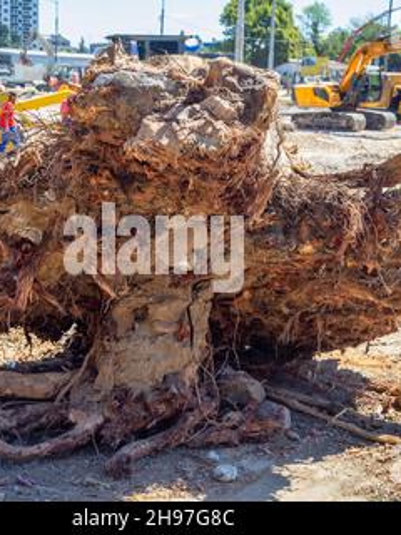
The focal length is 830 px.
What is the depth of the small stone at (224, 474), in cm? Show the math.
Opposite edges: (213, 473), (238, 473)
Physical size ≈ 14.8 cm
Apparent size = 238 - 213 = 25 px
Depth = focal length × physical size / apparent size = 830 × 14.8 / 25 = 491.4 cm
